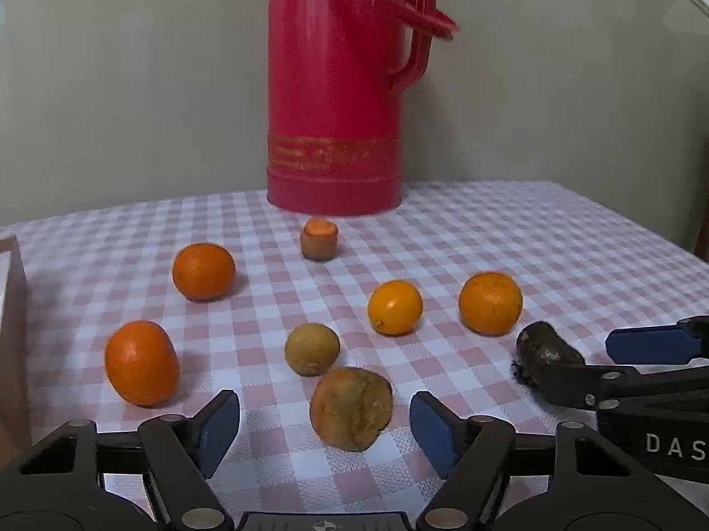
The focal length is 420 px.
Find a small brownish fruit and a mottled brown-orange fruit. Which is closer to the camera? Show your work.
Small brownish fruit: pixel (311, 345), depth: about 19.5 cm
Mottled brown-orange fruit: pixel (351, 405), depth: about 15.6 cm
Depths: 15.6 < 19.5
Closer: mottled brown-orange fruit
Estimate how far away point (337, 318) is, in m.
0.252
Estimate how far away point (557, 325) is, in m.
0.246
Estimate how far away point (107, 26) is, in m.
0.373
